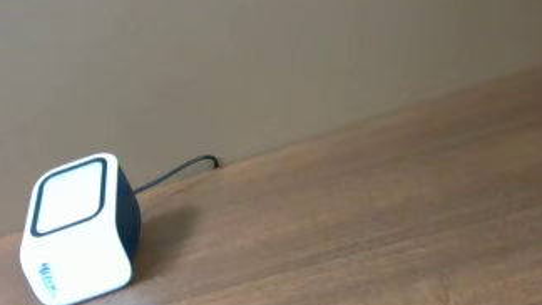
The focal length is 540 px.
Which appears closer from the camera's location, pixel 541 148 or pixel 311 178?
pixel 541 148

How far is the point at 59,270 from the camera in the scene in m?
0.482

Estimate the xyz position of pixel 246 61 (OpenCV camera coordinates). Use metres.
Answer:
(-0.025, -0.099, 0.594)

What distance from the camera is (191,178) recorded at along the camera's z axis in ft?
2.121

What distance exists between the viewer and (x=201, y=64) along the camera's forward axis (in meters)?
0.597

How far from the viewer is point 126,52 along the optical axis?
23.36 inches

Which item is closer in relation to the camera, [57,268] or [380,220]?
[380,220]

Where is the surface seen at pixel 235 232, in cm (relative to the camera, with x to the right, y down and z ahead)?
(-3.2, 7.4, 51.0)

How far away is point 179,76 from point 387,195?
0.884 feet

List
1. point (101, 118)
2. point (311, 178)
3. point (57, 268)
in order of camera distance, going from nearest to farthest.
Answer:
point (57, 268) < point (311, 178) < point (101, 118)

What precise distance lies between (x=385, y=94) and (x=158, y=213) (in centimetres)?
28.4

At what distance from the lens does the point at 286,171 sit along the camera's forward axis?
0.579 m

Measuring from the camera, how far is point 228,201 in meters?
0.564

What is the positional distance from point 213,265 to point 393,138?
8.91 inches

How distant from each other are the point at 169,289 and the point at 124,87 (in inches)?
9.77

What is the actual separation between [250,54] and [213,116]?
84 mm

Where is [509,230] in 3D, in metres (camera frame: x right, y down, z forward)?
(0.171, 0.056, 0.376)

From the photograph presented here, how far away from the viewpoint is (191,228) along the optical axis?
542mm

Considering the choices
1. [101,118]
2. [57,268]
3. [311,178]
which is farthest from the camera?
[101,118]

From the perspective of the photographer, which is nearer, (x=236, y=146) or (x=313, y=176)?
(x=313, y=176)

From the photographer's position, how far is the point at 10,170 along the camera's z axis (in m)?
0.657

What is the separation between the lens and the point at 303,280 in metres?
0.411

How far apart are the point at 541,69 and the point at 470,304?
35.4 cm
